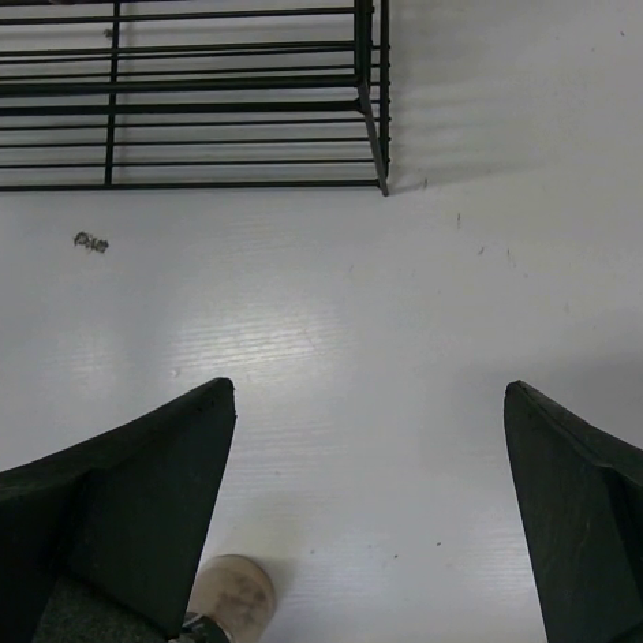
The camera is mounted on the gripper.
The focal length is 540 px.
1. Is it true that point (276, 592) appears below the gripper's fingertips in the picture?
Yes
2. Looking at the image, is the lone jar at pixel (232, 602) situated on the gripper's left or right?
Left
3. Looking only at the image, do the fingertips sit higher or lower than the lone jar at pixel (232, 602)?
Higher
